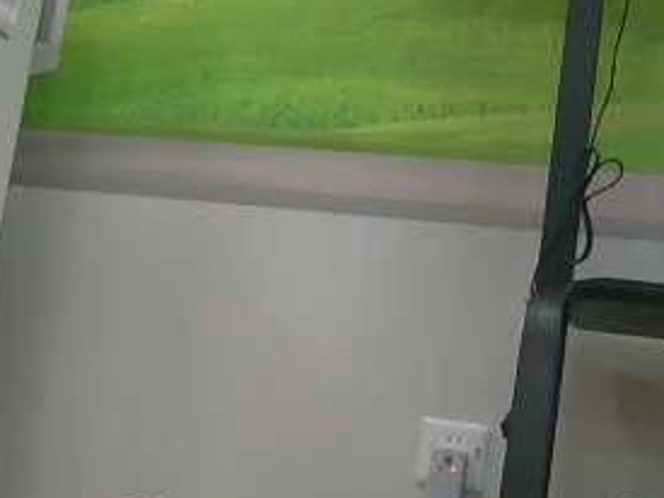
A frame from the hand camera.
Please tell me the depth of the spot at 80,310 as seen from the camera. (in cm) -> 133.2 cm.
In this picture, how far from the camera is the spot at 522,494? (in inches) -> 35.3 in.
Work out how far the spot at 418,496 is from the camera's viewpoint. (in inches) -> 46.7 in.
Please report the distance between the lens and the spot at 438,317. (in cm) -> 122.2 cm.
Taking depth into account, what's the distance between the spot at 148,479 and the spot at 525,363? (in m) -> 0.583 m.
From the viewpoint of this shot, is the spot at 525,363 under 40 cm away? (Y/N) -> N.
